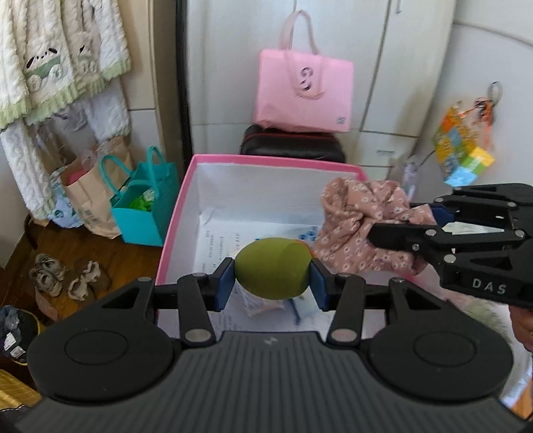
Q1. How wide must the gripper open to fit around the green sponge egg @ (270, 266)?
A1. roughly 1.7 inches

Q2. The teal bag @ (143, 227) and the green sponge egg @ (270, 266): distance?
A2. Roughly 30.7 inches.

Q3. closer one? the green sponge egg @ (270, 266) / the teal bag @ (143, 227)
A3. The green sponge egg is closest.

